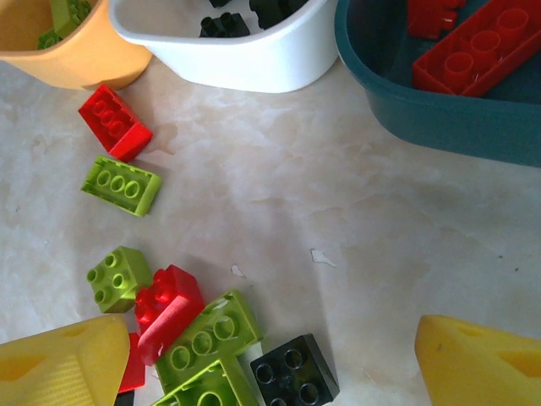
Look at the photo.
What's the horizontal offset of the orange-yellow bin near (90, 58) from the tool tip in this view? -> The left/right gap between the gripper fingers and the orange-yellow bin near (90, 58) measures 13.5 cm left.
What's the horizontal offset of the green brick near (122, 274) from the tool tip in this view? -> The left/right gap between the gripper fingers and the green brick near (122, 274) measures 9.2 cm left.
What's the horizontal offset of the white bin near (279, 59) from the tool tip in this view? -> The left/right gap between the gripper fingers and the white bin near (279, 59) measures 0.5 cm right.
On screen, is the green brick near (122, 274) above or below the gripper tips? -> In the frame, the green brick near (122, 274) is above the gripper tips.
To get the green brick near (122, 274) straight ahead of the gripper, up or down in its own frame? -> In the gripper's own frame, the vertical direction toward the green brick near (122, 274) is down.
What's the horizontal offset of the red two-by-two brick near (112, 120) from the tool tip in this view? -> The left/right gap between the gripper fingers and the red two-by-two brick near (112, 120) measures 12.2 cm left.
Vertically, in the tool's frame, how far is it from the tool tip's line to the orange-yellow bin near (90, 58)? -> The up/down offset of the orange-yellow bin near (90, 58) from the tool axis, in the end effector's frame, is 6.5 cm up.
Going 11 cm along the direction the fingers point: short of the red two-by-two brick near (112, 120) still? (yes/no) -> Yes
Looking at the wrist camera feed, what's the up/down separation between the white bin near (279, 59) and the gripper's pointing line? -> Seen from the wrist camera, the white bin near (279, 59) sits off the gripper axis vertically, at 6.6 cm up.
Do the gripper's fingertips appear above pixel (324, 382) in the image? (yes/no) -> Yes.
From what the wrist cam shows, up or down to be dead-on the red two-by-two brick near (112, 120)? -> From the wrist cam's viewpoint, getting the tool on the red two-by-two brick near (112, 120) means going up.
